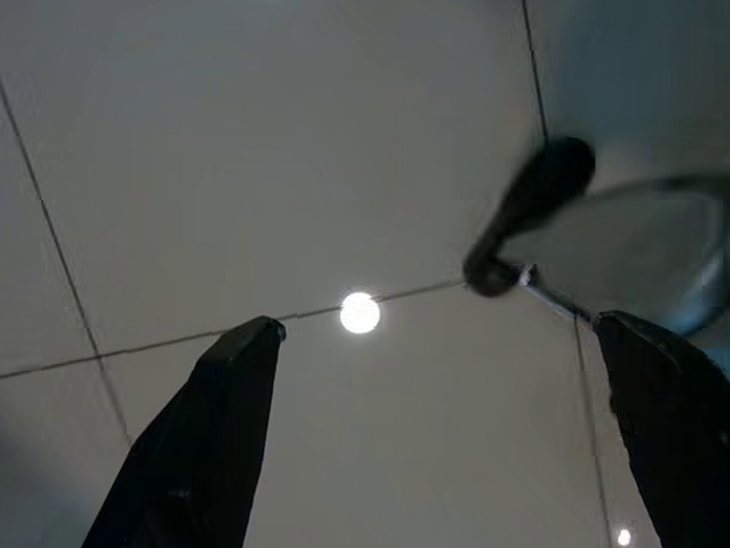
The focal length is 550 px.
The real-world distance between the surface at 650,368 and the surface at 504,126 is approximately 522 millimeters.
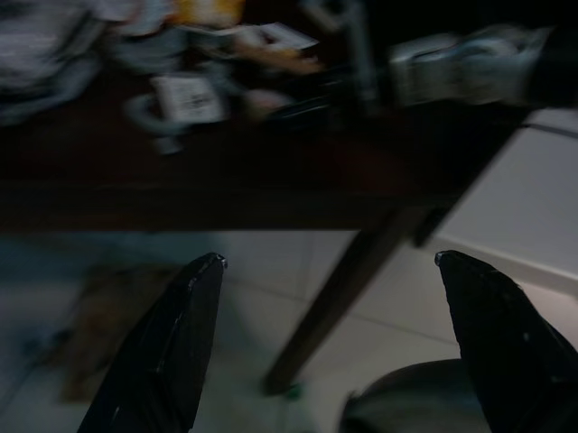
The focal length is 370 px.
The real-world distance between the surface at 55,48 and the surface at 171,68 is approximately 108 millimeters.
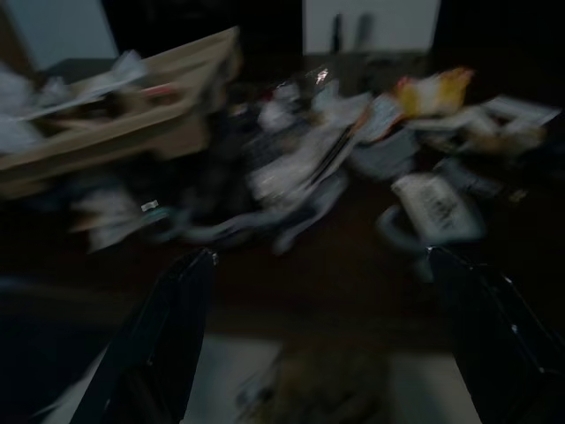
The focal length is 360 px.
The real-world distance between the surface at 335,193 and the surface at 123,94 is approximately 220 millimeters.
